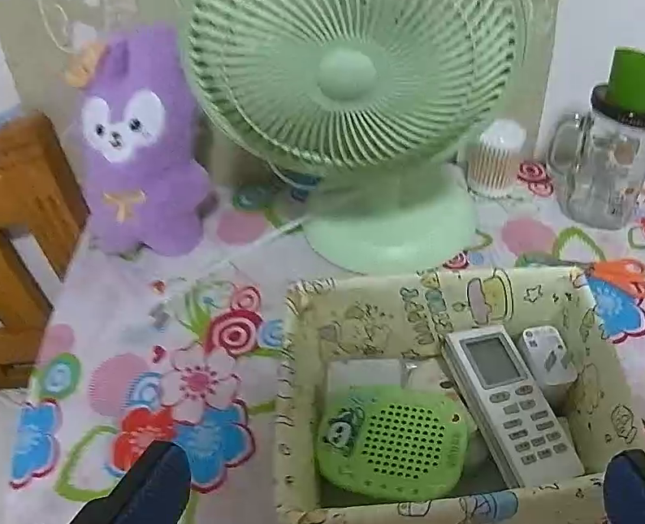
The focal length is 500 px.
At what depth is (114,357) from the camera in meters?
0.416

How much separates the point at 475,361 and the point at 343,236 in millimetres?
204

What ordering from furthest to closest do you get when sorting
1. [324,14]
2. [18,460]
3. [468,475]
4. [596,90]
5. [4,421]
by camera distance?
[4,421]
[596,90]
[18,460]
[468,475]
[324,14]

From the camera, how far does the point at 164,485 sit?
98 millimetres

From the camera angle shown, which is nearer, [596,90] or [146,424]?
[146,424]

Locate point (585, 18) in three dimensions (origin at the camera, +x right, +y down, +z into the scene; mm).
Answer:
(277, -278, 450)

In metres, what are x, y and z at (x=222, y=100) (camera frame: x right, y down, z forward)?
(-0.069, -0.108, 0.319)

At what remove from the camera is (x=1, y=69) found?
445 millimetres

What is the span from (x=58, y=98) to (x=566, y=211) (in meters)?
0.571

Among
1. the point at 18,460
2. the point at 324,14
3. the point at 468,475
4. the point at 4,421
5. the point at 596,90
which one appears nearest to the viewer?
the point at 324,14

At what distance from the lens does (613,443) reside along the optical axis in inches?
9.33

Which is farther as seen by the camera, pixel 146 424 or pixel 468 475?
pixel 146 424

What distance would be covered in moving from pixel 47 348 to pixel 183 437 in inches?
7.33

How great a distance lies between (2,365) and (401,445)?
76.3 cm

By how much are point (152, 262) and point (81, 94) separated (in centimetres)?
18.9

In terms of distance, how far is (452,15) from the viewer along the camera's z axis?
24.2cm

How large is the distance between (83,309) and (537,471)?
1.400 feet

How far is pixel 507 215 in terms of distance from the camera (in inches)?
19.45

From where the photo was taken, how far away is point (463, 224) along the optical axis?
1.562 ft

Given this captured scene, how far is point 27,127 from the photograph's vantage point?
0.460 metres

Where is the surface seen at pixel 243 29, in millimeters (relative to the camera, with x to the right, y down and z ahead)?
(-49, -135, 267)

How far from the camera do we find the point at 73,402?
0.383 m

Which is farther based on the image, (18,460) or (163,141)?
(163,141)
